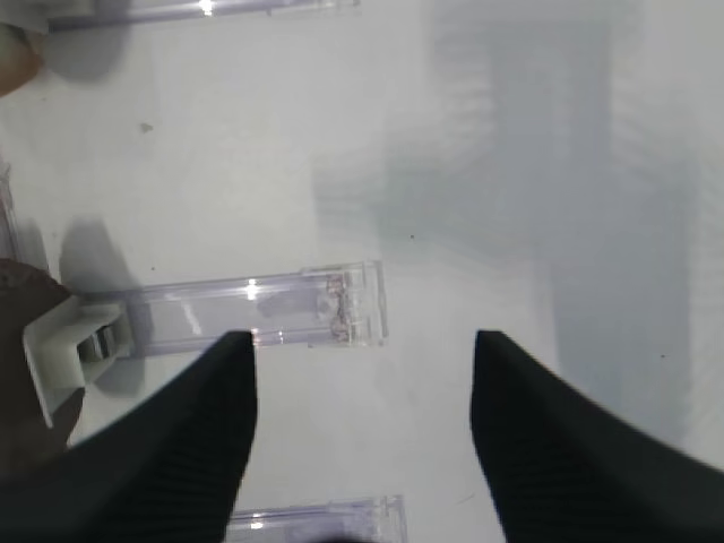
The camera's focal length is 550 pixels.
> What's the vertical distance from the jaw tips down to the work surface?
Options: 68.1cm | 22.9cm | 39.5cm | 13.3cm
13.3cm
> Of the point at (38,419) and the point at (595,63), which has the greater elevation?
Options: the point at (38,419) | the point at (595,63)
the point at (38,419)
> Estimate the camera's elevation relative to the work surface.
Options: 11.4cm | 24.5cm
24.5cm
